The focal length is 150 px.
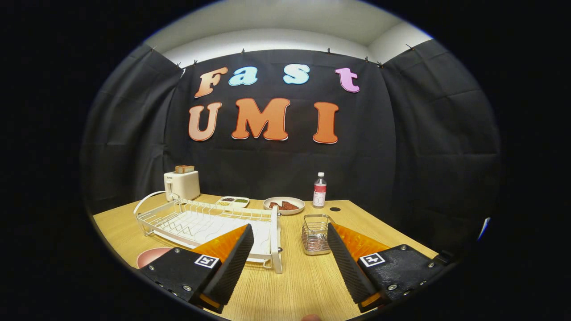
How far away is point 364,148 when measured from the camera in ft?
2.768

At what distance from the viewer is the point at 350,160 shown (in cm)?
85.1

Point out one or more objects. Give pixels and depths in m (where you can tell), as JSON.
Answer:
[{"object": "small divided dish", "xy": [232, 201], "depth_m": 0.668}, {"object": "small metal wire basket", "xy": [315, 233]}, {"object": "cream toaster", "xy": [182, 183], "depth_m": 0.538}, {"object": "clear bottle", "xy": [319, 190]}, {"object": "white wire dish rack", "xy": [200, 220]}, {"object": "wooden table", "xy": [294, 281]}]

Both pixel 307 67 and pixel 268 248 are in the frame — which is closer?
pixel 268 248

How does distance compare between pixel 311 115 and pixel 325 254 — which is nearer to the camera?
pixel 325 254

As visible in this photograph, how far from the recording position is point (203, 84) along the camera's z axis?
0.832 meters

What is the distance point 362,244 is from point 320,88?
3.328ft

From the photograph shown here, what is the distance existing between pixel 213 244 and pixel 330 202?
2.422 ft

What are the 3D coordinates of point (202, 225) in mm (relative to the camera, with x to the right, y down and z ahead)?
(-272, 217, 373)

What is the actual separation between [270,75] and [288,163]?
72.6 cm

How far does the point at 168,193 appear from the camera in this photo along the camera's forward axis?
51.7 cm

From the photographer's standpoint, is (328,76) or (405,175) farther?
(328,76)

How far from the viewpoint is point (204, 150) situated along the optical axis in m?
0.849

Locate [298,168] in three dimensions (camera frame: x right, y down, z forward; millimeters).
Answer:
(63, 14, 854)

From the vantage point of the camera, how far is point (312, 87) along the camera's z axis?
83.5cm

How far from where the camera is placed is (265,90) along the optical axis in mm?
836

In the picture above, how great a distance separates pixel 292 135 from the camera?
2.781ft

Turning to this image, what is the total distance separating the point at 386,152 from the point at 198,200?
1164 mm
